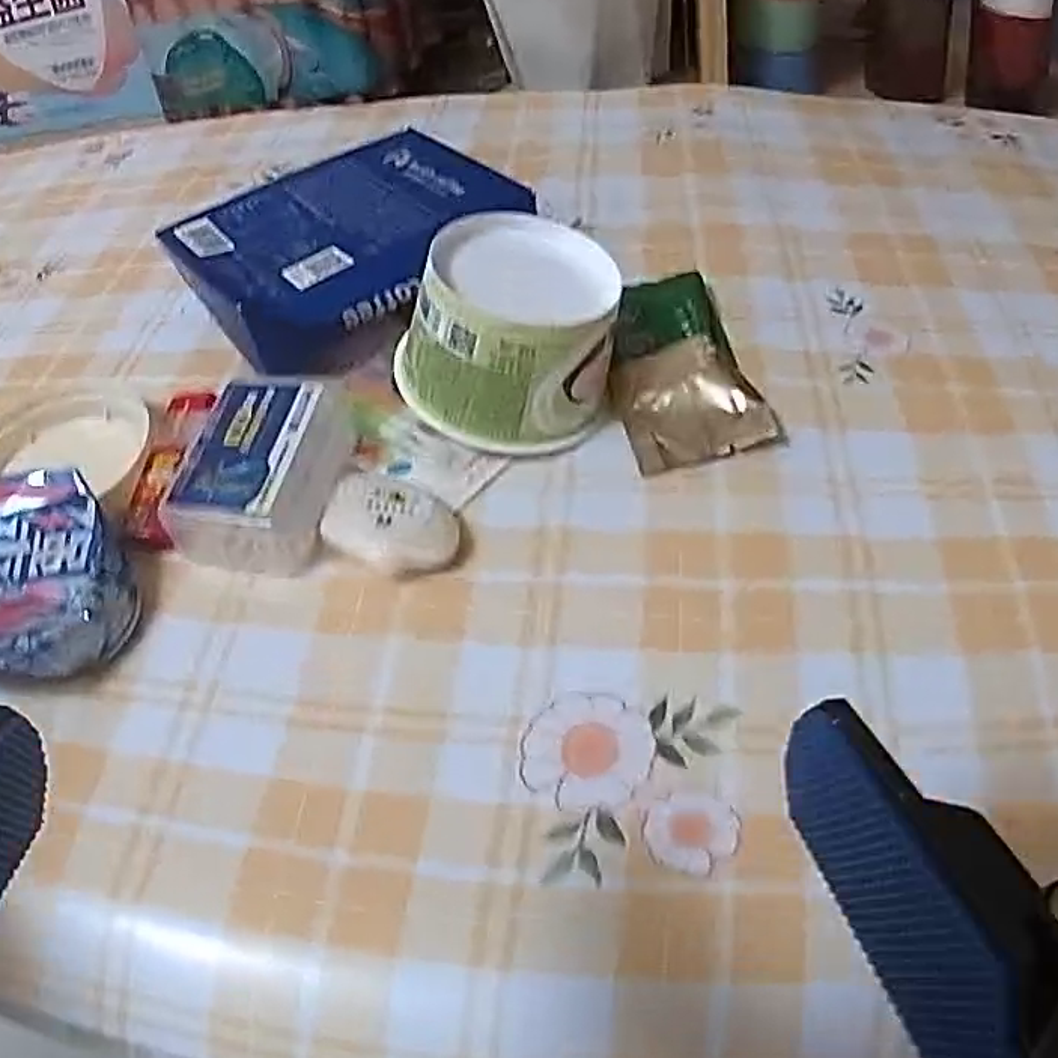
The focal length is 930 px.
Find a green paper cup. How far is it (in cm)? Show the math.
Location: (504, 358)
Opposite edges: (417, 306), (609, 361)
Span in pixels = √((609 - 417)² + (361 - 306)²) = 200 px
Actual span ≈ 7.2 cm
Distance = focal length × actual span / span in pixels = 930 × 7.2 / 200 = 33.5 cm
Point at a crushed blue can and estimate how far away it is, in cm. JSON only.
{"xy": [3, 575], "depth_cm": 31.3}
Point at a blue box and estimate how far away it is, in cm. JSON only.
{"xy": [321, 250], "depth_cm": 40.9}
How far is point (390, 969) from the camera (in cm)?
21.6
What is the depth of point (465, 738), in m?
0.265
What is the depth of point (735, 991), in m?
0.197
